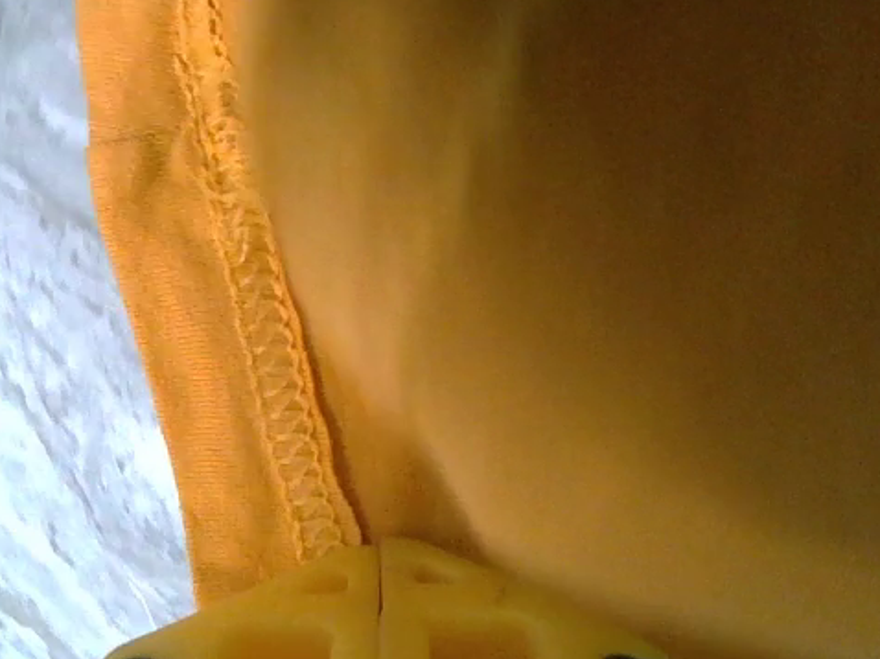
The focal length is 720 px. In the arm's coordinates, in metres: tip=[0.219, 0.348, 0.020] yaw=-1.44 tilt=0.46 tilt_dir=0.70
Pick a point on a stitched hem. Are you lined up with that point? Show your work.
Stitched hem: pixel (293, 435)
Spot straight below the gripper: (387, 568)
Gap right in the image ~ -0.011 m
Gap up in the image ~ 0.019 m
Image right, in the arm's axes = (cos(yaw), sin(yaw)) = (cos(-1.44), sin(-1.44)) = (0.130, -0.991)
Image up, in the arm's axes = (-sin(yaw), cos(yaw)) = (0.991, 0.130)
Move = gap right * image right + gap up * image up = -0.011 * (0.130, -0.991) + 0.019 * (0.991, 0.130) = (0.017, 0.013) m
New position = tip + move = (0.219, 0.348) + (0.017, 0.013) = (0.236, 0.361) m
Distance to move = sqrt(0.017**2 + 0.013**2) = 0.021 m
Lined up (within 0.02 m)? 0.021 >= 0.02, so no
